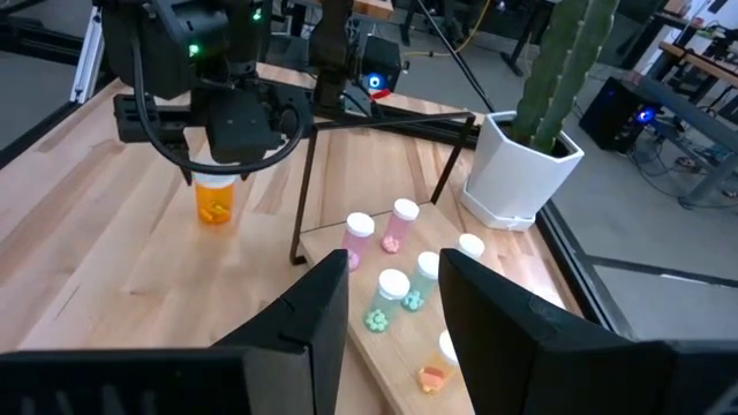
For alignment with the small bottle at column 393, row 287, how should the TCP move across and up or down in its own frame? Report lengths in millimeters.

Go 12 mm right and 112 mm down.

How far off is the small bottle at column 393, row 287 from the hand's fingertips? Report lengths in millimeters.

The gap is 197 mm.

